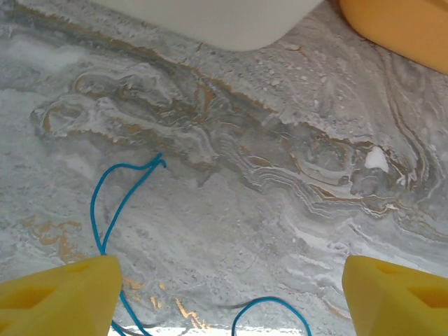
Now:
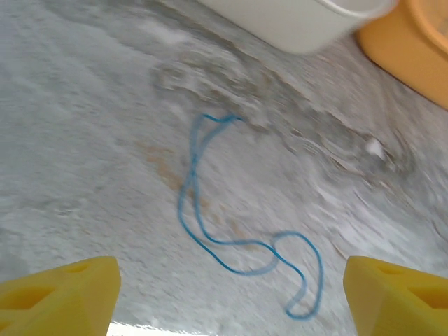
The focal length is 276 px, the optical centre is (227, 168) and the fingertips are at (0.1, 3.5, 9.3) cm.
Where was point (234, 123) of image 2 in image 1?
[165, 166]
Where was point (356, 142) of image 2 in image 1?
[348, 156]
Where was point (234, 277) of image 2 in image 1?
out of view
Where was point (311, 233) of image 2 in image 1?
[293, 293]
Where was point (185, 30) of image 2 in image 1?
[77, 44]
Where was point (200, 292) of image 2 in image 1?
out of view
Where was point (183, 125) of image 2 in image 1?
[89, 184]
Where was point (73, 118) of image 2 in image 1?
out of view
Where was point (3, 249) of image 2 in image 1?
out of view
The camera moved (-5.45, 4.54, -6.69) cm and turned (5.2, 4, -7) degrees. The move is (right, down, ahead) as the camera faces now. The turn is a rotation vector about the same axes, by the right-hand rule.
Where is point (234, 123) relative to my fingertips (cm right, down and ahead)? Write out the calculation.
In image 1: (165, 166)
Lens distortion: small
With the camera's turn undone = (165, 166) rotated by (-5.2, -4, 7) degrees = (143, 182)
Disparity in x = 143 − 234 = -91 px
Pixels from centre = 143 − 227 = -84 px
Depth = (focal length × move right − pixels from centre × move ahead) ÷ disparity = (276 × (-5.45) − (-84) × (-6.69)) ÷ (-91) = (-1504.2 − 561.96) ÷ (-91) = -2066.16 ÷ (-91) = 22.7 cm
Right of the camera = (x − centre x) × depth ÷ focal length = (234 − 227) × 22.7 ÷ 276 = 0.6 cm
Down from the camera = (y − centre y) × depth ÷ focal length = (123 − 168) × 22.7 ÷ 276 = -3.7 cm
From the fingertips = (right, down, depth) − fingertips = (0.6, -3.7, 22.7) − (0.1, 3.5, 9.3) = (0.5, -7.2, 13.4) cm
If I closed now, would that point be between the fingertips? no
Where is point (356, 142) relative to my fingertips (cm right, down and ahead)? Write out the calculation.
In image 1: (348, 156)
Lens distortion: small
With the camera's turn undone = (348, 156) rotated by (-5.2, -4, 7) degrees = (325, 194)
Disparity in y = 194 − 142 = 52 px
Pixels from centre = 194 − 168 = 26 px
Depth = (focal length × move down − pixels from centre × move ahead) ÷ disparity = (276 × 4.54 − 26 × (-6.69)) ÷ 52 = (1253.04 − (-173.94)) ÷ 52 = 1426.98 ÷ 52 = 27.4 cm
Right of the camera = (x − centre x) × depth ÷ focal length = (356 − 227) × 27.4 ÷ 276 = 12.8 cm
Down from the camera = (y − centre y) × depth ÷ focal length = (142 − 168) × 27.4 ÷ 276 = -2.6 cm
From the fingertips = (right, down, depth) − fingertips = (12.8, -2.6, 27.4) − (0.1, 3.5, 9.3) = (12.7, -6.1, 18.1) cm
If I closed now, would that point be between the fingertips? no
